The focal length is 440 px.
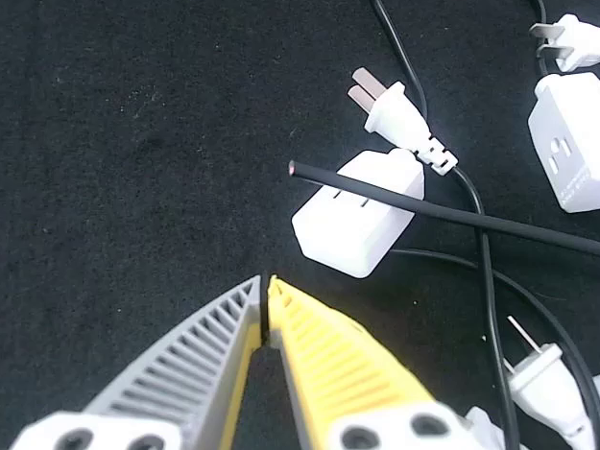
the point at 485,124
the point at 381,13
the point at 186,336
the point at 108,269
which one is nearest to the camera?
the point at 186,336

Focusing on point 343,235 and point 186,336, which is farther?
point 343,235

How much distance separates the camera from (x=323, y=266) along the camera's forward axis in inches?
6.74

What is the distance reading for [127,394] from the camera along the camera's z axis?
80mm

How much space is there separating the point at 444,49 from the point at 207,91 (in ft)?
0.377

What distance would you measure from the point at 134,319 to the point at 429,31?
188 mm

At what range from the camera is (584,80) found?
0.574 ft

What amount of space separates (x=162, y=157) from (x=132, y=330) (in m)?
0.074

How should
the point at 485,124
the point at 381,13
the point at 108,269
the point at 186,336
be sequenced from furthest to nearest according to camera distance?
the point at 381,13 > the point at 485,124 > the point at 108,269 > the point at 186,336

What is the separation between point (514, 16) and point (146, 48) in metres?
0.183

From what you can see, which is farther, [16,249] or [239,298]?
[16,249]

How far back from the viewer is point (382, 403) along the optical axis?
78 millimetres

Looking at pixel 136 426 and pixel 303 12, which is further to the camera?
pixel 303 12

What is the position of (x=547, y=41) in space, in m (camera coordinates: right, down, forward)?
(0.117, -0.087, 0.209)

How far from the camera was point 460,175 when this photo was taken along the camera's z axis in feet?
0.600

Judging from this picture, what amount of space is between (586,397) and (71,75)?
0.244 meters

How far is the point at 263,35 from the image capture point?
8.45 inches

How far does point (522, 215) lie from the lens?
0.589 feet

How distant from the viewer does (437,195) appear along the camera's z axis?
7.20 inches

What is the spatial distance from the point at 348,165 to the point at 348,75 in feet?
0.204

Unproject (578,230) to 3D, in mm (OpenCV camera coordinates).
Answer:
(110, 2, 177)

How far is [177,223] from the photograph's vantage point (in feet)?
0.582

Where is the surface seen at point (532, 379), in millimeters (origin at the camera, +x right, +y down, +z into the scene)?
(75, 50, 145)
